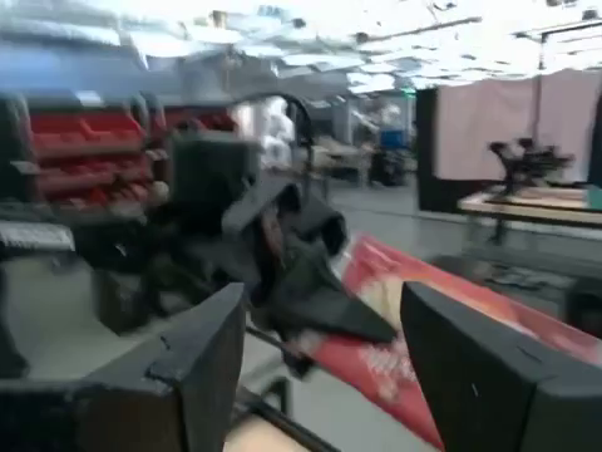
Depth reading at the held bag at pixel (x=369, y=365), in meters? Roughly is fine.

0.24 meters

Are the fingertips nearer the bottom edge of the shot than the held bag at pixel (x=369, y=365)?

no

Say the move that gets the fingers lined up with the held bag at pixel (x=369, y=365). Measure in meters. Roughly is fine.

0.04 meters to the right, 0.10 meters down

